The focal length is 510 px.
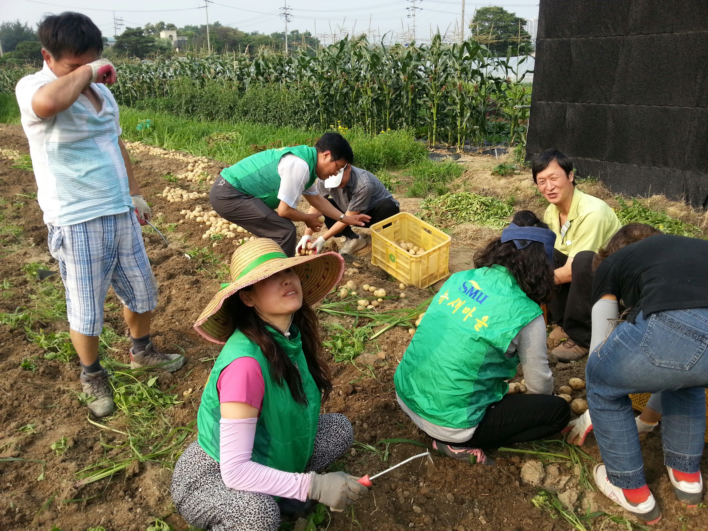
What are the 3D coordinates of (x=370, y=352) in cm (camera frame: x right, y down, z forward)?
(11, 55, 322)

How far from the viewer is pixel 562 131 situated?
5855mm

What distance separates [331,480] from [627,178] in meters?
5.09

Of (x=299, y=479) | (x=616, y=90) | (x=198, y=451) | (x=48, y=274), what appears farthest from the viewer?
(x=616, y=90)

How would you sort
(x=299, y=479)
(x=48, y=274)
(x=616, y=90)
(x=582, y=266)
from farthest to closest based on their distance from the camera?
1. (x=616, y=90)
2. (x=48, y=274)
3. (x=582, y=266)
4. (x=299, y=479)

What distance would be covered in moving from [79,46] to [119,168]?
585mm

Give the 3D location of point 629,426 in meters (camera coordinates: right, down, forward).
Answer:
(1.06, 0.62, 1.96)

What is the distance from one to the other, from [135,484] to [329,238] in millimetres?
2733

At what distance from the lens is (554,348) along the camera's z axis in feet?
10.5

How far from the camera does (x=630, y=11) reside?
4.96 meters

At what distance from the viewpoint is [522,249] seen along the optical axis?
2059mm

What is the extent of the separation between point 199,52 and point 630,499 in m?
15.7

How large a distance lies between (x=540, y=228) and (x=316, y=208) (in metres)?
2.27

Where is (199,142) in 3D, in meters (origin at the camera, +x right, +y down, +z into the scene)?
(-2.67, -2.13, 8.80)

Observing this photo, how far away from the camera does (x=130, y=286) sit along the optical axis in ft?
8.75

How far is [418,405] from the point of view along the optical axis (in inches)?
87.3

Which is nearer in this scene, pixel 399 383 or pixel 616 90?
pixel 399 383

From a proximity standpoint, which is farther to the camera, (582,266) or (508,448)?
(582,266)

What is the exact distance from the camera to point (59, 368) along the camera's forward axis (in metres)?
3.06

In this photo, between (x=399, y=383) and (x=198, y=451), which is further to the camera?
(x=399, y=383)

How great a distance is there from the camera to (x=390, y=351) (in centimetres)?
322

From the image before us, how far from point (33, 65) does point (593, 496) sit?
35846 millimetres

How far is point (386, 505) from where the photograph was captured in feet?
6.95
